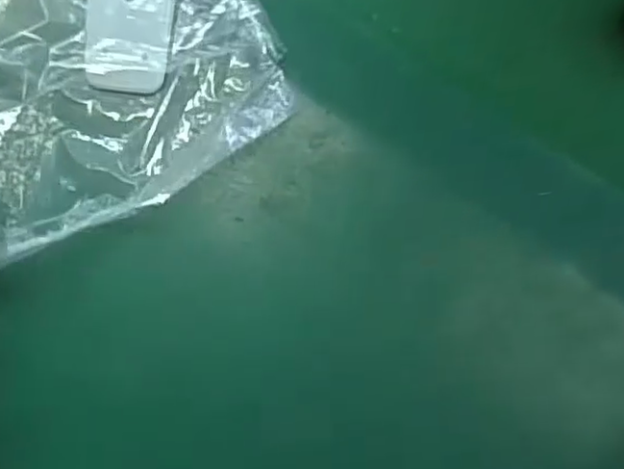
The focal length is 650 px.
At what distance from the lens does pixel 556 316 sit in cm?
34.7

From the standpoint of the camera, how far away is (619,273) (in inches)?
14.92

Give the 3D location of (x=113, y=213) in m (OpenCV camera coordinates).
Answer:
(-0.099, -0.010, 0.316)

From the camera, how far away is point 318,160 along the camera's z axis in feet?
1.14

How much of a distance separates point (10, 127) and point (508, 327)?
0.929ft

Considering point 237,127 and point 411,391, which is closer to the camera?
point 237,127

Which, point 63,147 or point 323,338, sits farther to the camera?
point 323,338

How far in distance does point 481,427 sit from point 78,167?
0.844 feet

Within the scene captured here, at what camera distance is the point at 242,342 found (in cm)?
38.8

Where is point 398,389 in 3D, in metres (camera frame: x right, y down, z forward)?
(0.051, 0.094, 0.388)

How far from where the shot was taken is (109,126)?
33.5 centimetres

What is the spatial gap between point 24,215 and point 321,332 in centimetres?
18.2

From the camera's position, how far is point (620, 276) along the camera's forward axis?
379 mm

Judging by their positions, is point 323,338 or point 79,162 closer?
point 79,162

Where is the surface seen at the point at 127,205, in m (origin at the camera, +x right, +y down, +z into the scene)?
(-0.093, -0.014, 0.320)

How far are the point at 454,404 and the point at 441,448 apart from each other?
0.03 meters

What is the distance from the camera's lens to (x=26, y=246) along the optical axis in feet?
0.98

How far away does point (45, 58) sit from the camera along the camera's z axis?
33.6cm

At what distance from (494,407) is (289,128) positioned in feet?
0.61

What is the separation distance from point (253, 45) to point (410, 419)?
0.750 ft

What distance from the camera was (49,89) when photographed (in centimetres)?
33.4
